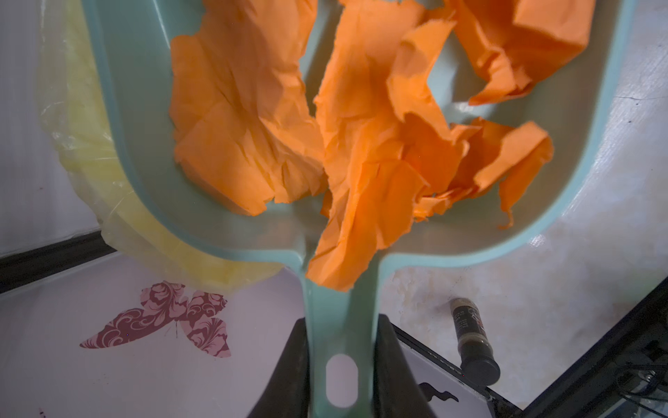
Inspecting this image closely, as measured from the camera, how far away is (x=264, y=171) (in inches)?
3.75

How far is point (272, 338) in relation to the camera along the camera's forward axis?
39.8 centimetres

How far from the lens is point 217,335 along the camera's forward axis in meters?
0.364

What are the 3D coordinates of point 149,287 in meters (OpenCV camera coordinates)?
(-0.305, 0.134, 0.378)

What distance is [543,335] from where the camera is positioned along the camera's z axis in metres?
0.343

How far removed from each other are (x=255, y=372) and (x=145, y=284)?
0.733ft

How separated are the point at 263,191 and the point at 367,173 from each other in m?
0.044

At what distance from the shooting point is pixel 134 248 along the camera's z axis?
0.186 meters

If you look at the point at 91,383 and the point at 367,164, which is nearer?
the point at 367,164

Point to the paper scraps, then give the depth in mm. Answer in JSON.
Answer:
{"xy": [364, 152], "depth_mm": 77}

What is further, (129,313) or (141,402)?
(129,313)

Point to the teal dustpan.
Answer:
[138,126]

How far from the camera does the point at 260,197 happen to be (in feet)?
0.312

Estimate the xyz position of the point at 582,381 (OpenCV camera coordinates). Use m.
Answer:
(0.356, 0.247, 0.338)

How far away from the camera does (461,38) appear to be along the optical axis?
7.5 centimetres

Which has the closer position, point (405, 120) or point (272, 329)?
point (405, 120)

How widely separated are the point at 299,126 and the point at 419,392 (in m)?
0.081

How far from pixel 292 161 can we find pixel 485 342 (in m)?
0.346

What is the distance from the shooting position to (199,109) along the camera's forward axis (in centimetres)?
9.4
